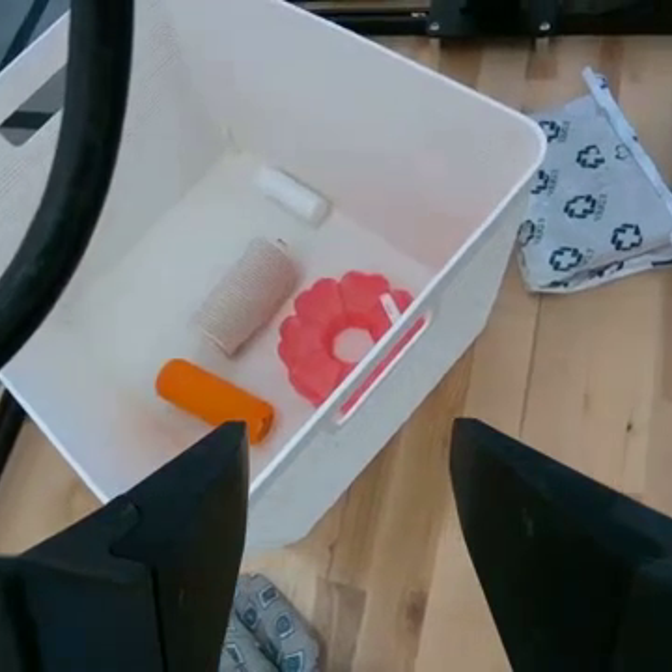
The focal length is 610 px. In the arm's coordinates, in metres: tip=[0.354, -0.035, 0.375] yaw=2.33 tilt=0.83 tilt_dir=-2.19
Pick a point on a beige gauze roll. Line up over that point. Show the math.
Beige gauze roll: pixel (247, 297)
Where the gripper would land: (420, 592)
Gap right in the picture ≈ -0.127 m
Gap up in the picture ≈ 0.241 m
Picture right, in the arm's axes = (cos(yaw), sin(yaw)) = (cos(2.33), sin(2.33)) = (-0.688, 0.725)
Picture up, in the arm's axes = (-sin(yaw), cos(yaw)) = (-0.725, -0.688)
Move = gap right × picture right + gap up × picture up = -0.127 × (-0.688, 0.725) + 0.241 × (-0.725, -0.688) = (-0.087, -0.258) m
New position = tip + move = (0.354, -0.035) + (-0.087, -0.258) = (0.267, -0.293) m
Distance to move = √((-0.087)² + (-0.258)²) = 0.272 m
Already lined up (within 0.02 m)? 0.272 ≥ 0.02, so no
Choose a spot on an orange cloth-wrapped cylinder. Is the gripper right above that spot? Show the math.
Orange cloth-wrapped cylinder: pixel (189, 385)
Where the gripper would land: (420, 592)
Gap right in the picture ≈ -0.179 m
Gap up in the picture ≈ 0.166 m
Picture right, in the arm's axes = (cos(yaw), sin(yaw)) = (cos(2.33), sin(2.33)) = (-0.688, 0.725)
Picture up, in the arm's axes = (-sin(yaw), cos(yaw)) = (-0.725, -0.688)
Move = gap right × picture right + gap up × picture up = -0.179 × (-0.688, 0.725) + 0.166 × (-0.725, -0.688) = (0.003, -0.244) m
New position = tip + move = (0.354, -0.035) + (0.003, -0.244) = (0.357, -0.279) m
Distance to move = √(0.003² + (-0.244)²) = 0.244 m
Lined up (within 0.02 m)? 0.244 ≥ 0.02, so no
